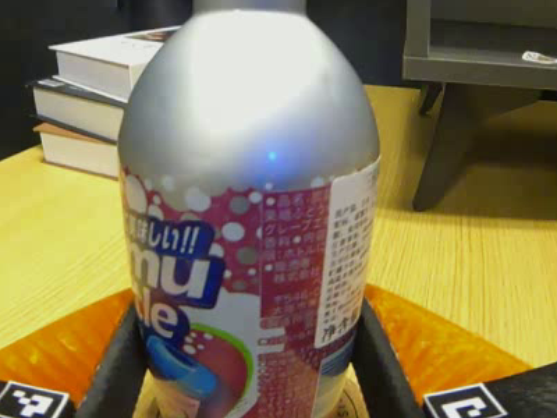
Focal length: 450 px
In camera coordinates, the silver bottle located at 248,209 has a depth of 8 centimetres.
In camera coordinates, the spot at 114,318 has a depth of 12 centimetres.
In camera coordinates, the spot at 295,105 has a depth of 8 centimetres.
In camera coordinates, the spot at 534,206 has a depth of 33 centimetres.
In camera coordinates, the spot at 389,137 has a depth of 48 centimetres.
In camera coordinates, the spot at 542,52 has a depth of 32 centimetres.
